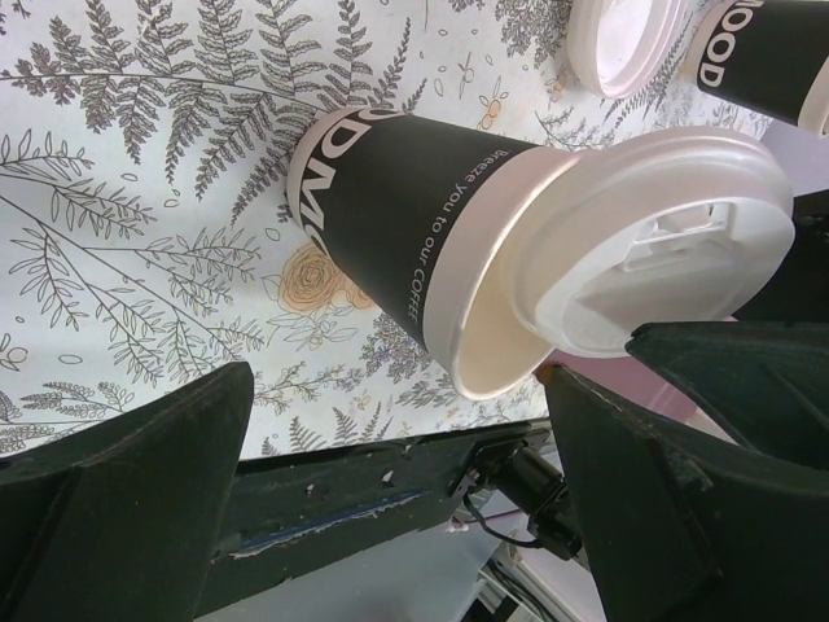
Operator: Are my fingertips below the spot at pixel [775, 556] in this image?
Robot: Nope.
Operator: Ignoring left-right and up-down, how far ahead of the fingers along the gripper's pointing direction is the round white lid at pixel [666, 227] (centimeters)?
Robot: 2.3 centimeters.
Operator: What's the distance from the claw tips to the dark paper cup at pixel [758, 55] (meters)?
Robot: 0.394 meters.
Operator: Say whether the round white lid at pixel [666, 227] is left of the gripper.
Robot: Nope.
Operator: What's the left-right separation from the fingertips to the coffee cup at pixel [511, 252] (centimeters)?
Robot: 3.1 centimeters to the right.
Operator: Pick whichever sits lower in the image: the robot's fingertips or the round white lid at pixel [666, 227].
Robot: The robot's fingertips.
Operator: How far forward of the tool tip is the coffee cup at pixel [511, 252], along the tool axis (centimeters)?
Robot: 2.5 centimeters.
